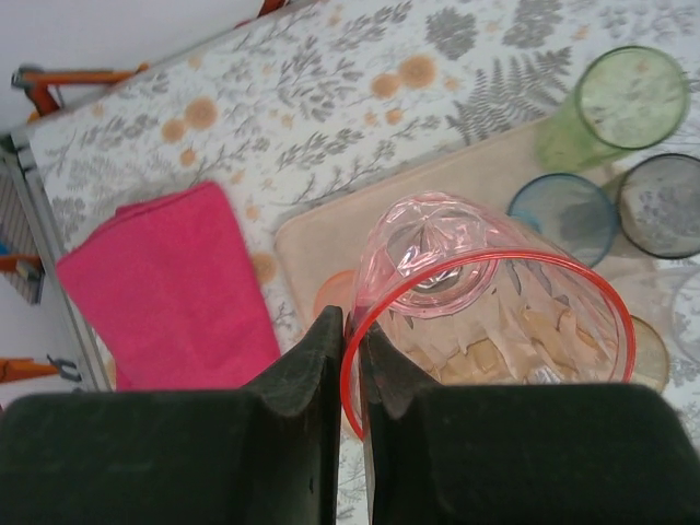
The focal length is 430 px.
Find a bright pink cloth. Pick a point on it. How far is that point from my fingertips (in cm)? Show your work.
Where the fingertips would meet: pixel (349, 317), depth ~ 14.9 cm
Bright pink cloth: pixel (161, 279), depth ~ 46.8 cm
Ahead = object depth - fingertip depth = 46.8 - 14.9 = 31.9 cm
Right of the fingertips ~ -20.3 cm
Down from the fingertips ~ -0.1 cm
Total distance = sqrt(ahead**2 + right**2 + down**2) = sqrt(31.9**2 + (-20.3)**2 + (-0.1)**2) = 37.8 cm
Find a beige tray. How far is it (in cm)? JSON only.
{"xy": [319, 245], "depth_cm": 49.7}
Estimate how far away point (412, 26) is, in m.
0.495
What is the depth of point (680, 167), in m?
0.329
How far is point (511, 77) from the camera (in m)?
0.482
